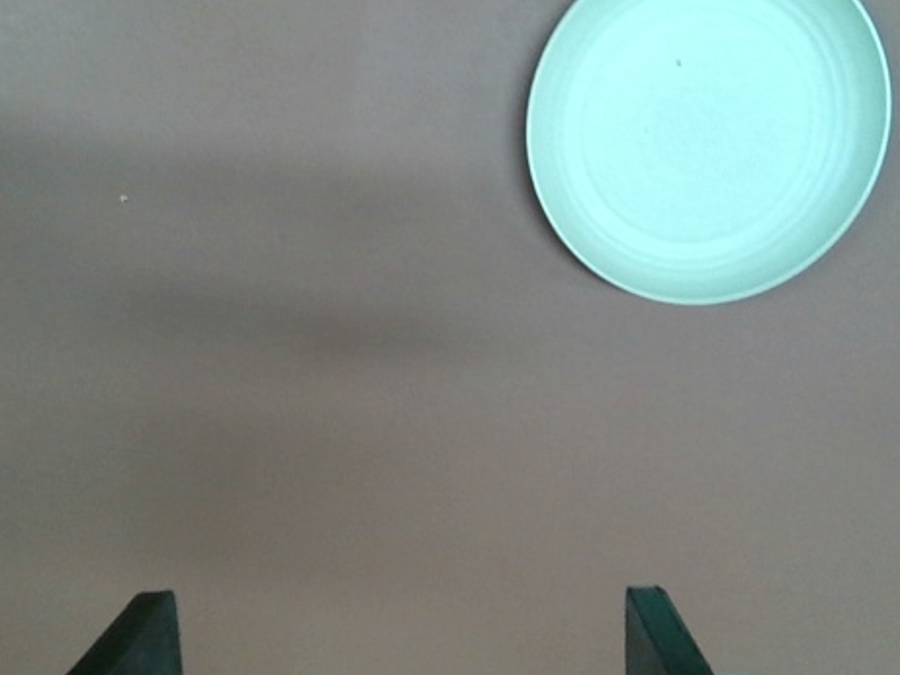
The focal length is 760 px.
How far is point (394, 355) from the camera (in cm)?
54.3
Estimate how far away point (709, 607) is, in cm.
58.1
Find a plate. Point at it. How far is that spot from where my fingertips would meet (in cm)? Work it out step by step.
Where the fingertips would meet: at (402, 603), depth ≈ 16.4 cm
Plate: at (711, 108), depth ≈ 48.4 cm
Forward = object depth - fingertip depth = 48.4 - 16.4 = 32.0 cm
Right of the fingertips ≈ 17.6 cm
Down from the fingertips ≈ -20.0 cm
Distance = sqrt(forward^2 + right^2 + down^2) = sqrt(32.0^2 + 17.6^2 + (-20.0)^2) = 41.6 cm
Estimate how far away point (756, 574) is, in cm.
57.2
